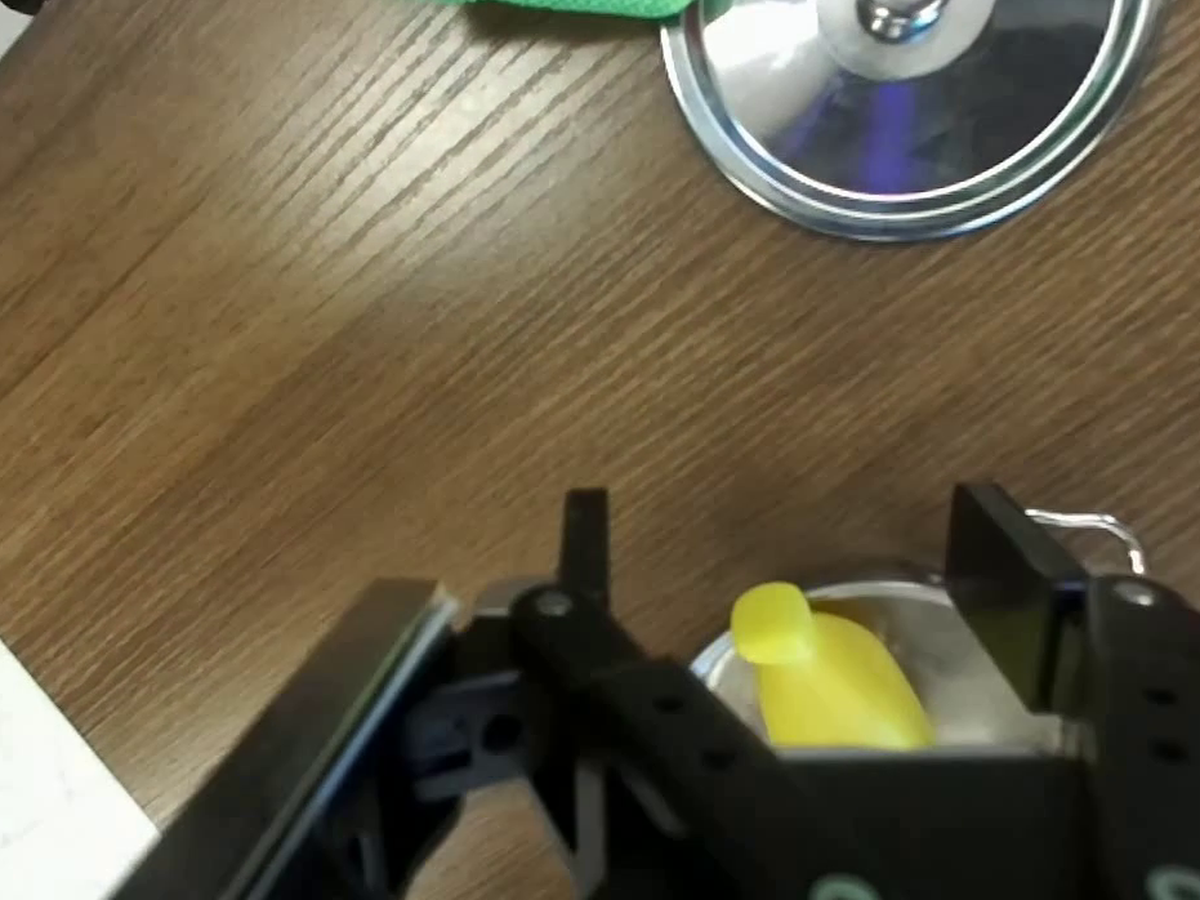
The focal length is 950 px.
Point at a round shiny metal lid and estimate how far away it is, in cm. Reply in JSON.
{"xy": [897, 96], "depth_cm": 19.1}
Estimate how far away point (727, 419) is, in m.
0.210
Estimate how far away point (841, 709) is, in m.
0.185
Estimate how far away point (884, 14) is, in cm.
18.9
